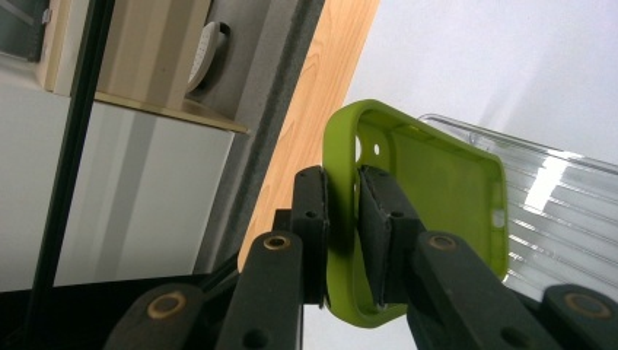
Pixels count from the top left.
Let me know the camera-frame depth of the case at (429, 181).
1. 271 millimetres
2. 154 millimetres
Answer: 2
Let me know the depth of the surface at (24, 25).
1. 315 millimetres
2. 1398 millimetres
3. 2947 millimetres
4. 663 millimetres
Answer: 2
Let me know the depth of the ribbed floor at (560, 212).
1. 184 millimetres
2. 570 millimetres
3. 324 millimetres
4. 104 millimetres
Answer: 1
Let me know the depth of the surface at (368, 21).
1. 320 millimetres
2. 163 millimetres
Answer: 1
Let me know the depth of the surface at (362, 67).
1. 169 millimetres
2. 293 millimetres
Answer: 2
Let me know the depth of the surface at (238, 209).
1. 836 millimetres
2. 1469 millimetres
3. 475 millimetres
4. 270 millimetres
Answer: 2
